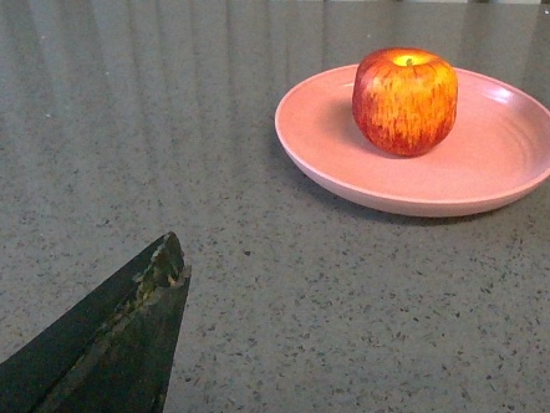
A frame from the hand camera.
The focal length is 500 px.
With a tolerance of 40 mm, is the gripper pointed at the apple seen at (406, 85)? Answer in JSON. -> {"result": false}
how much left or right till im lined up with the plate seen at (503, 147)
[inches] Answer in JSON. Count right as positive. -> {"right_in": 4.2}
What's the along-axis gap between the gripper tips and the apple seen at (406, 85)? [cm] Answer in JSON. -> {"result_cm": 20.2}
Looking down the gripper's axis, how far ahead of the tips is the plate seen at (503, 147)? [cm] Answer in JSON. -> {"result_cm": 21.9}
